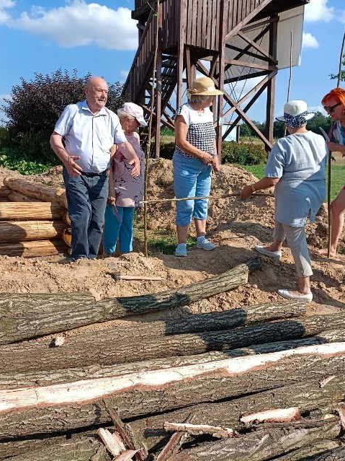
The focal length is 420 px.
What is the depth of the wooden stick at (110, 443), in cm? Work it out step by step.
Edge pixels: (100, 427), (117, 455)
Actual span ≈ 16.6 cm
Span in the image = √((117 - 100)² + (455 - 427)²) = 33 px
Distance = focal length · actual span / span in the image = 420 · 16.6 / 33 = 211.3 cm
